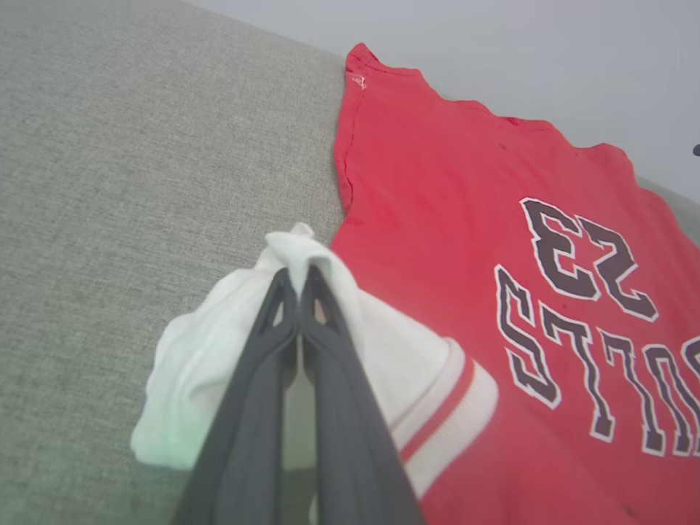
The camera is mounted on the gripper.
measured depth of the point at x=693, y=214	0.407 m
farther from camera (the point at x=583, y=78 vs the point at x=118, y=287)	the point at x=583, y=78
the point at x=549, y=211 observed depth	0.272 m
